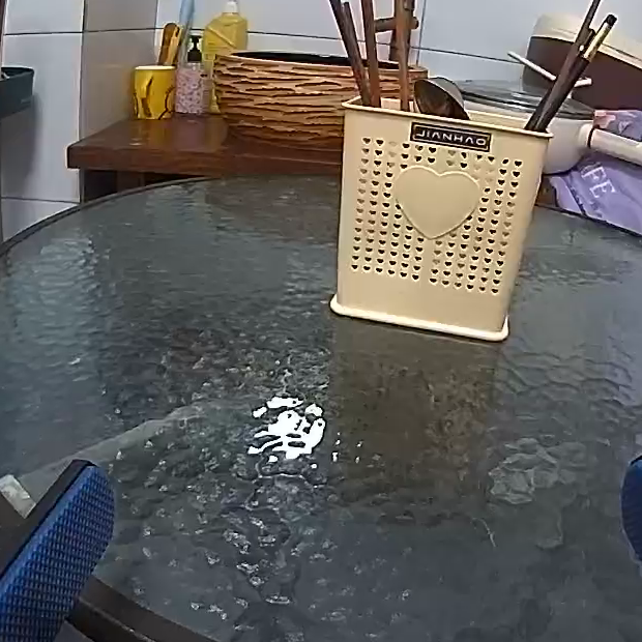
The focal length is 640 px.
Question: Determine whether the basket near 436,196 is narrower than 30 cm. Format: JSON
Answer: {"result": true}

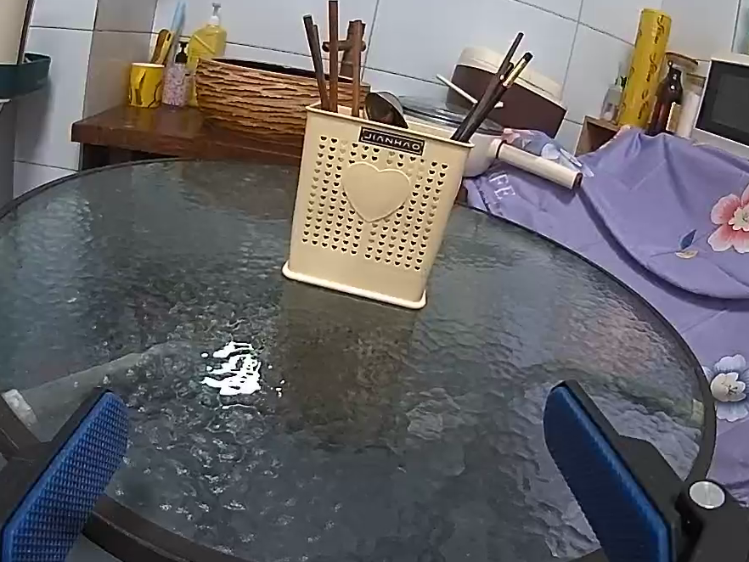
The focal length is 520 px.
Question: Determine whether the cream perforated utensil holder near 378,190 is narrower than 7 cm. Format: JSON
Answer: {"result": false}

